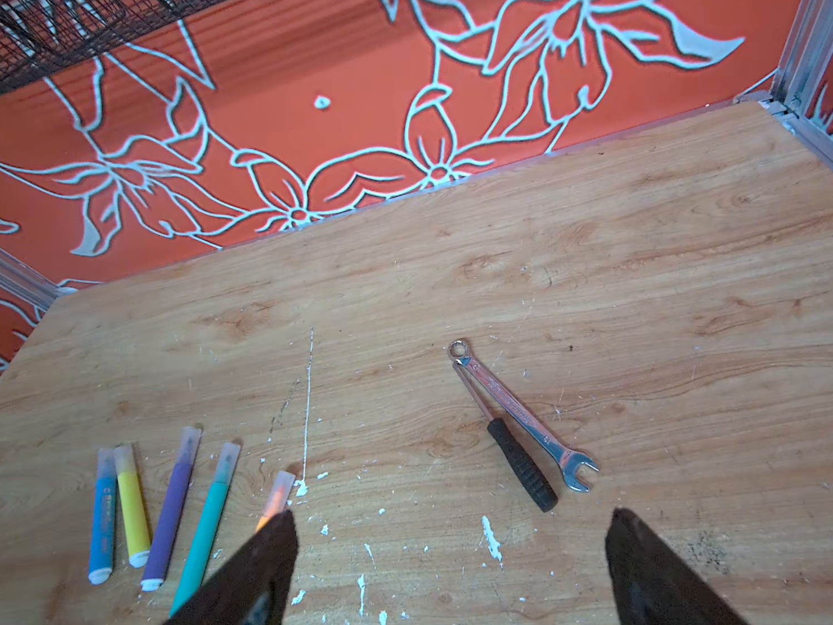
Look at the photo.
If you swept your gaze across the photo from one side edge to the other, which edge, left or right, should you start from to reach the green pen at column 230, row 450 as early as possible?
Left
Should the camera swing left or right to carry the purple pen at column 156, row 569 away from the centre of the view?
Right
